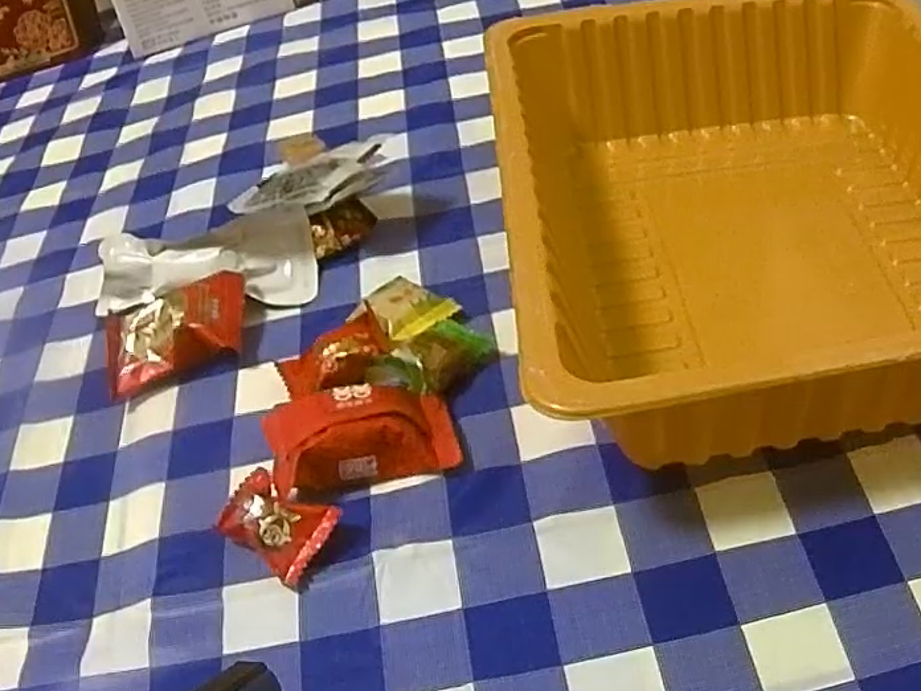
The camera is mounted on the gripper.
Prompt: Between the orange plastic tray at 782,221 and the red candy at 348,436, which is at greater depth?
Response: orange plastic tray

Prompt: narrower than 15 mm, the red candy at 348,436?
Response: no

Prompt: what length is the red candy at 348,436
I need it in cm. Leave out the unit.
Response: 7

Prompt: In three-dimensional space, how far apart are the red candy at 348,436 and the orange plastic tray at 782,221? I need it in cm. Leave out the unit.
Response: 22

